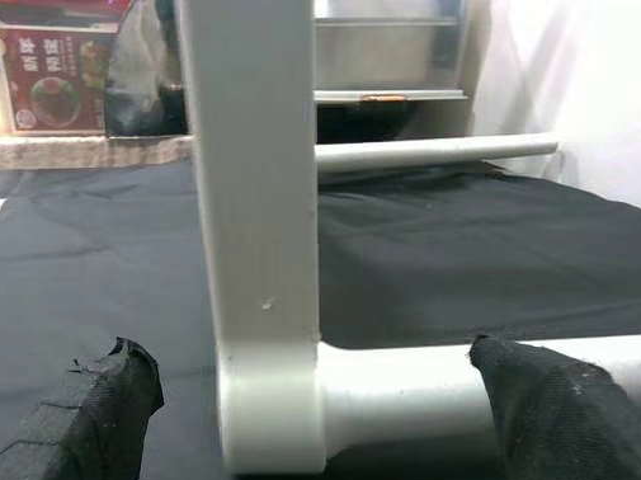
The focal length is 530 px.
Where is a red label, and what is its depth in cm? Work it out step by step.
Position in the image: (55, 66)
Opposite edges: (50, 131), (54, 30)
Size in the image = √((54 - 50)² + (131 - 30)²) = 101 px
Actual size ≈ 18.2 cm
Distance from the camera = focal length × actual size / size in the image = 530 × 18.2 / 101 = 95.5 cm
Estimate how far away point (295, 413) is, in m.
0.190
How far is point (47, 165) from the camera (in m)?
1.020
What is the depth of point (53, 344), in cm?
29.9
